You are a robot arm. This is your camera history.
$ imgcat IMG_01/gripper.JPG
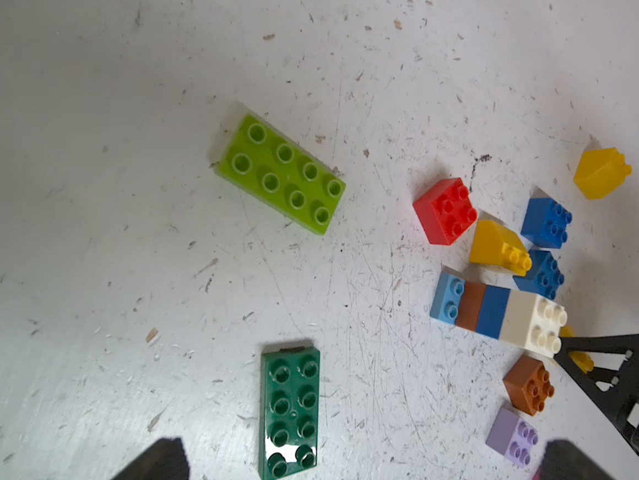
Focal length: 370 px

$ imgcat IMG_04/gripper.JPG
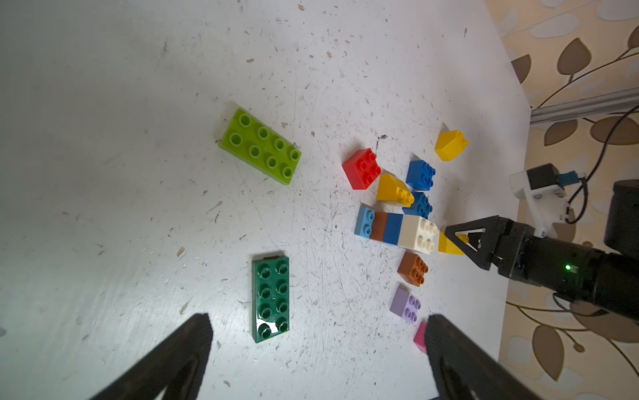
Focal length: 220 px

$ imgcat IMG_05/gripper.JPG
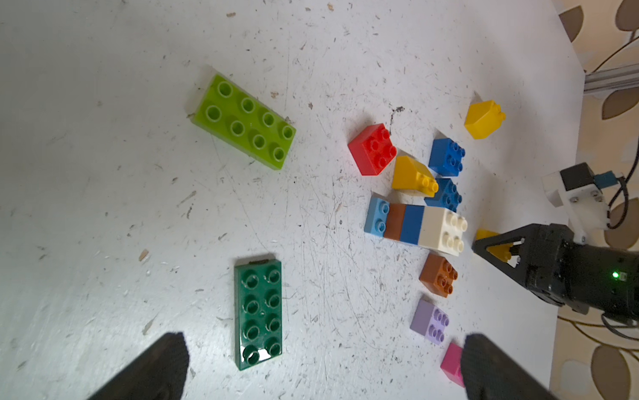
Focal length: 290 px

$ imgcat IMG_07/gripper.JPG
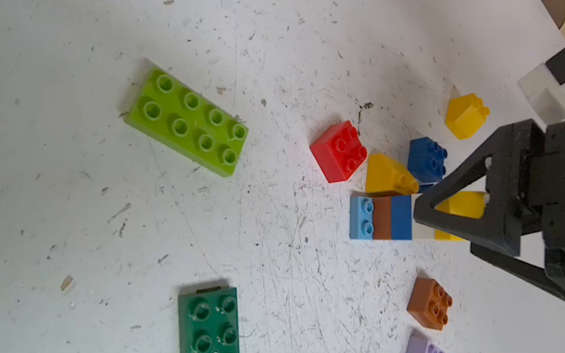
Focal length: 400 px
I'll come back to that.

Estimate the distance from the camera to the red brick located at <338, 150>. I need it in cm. 28.1 centimetres.
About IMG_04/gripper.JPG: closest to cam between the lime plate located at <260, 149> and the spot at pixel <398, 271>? The lime plate located at <260, 149>.
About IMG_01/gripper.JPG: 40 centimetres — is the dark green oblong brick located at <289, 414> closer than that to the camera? Yes.
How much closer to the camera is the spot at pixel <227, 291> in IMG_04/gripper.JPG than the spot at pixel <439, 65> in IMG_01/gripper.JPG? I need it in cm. 6.9 centimetres.
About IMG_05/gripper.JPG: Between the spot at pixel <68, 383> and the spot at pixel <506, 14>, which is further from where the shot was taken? The spot at pixel <506, 14>.
